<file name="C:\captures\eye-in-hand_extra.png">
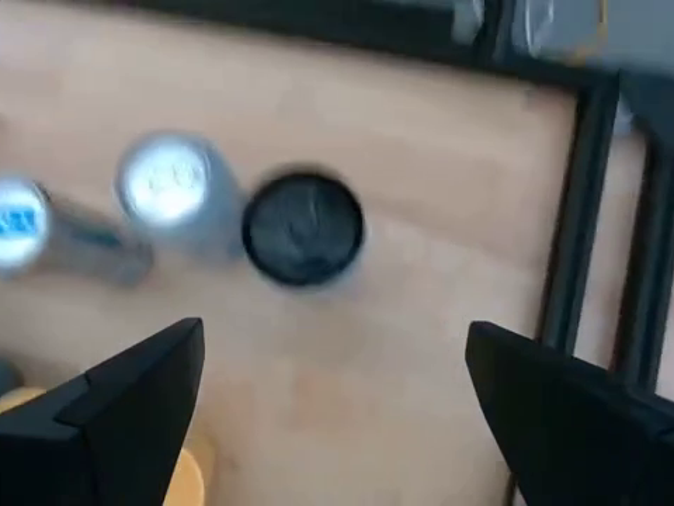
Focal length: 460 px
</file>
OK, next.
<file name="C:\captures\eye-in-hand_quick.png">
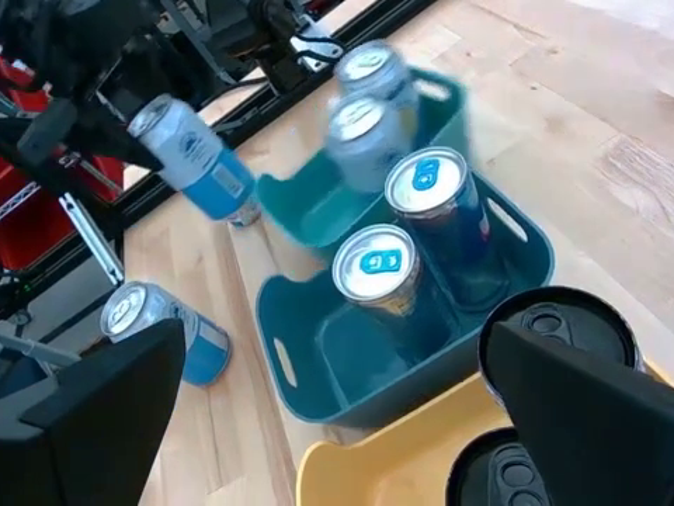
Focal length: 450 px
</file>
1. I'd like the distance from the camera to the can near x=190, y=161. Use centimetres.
40.7
